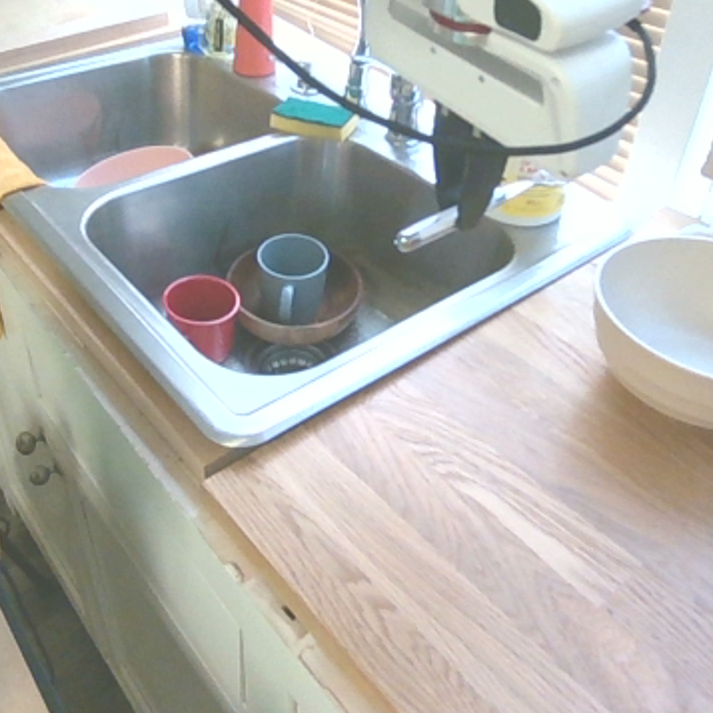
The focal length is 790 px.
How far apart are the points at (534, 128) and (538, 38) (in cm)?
6.2
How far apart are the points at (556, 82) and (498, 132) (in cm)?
6.6
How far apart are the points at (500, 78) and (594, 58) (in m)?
0.063
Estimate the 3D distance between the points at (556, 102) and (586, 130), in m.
0.022
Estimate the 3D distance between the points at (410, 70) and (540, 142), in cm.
11.9
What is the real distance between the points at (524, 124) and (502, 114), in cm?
1.8
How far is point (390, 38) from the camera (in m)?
0.523
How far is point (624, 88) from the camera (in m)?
0.395
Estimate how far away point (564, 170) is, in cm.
42.1
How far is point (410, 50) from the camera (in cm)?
50.8
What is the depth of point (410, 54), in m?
0.509
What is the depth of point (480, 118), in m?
0.470
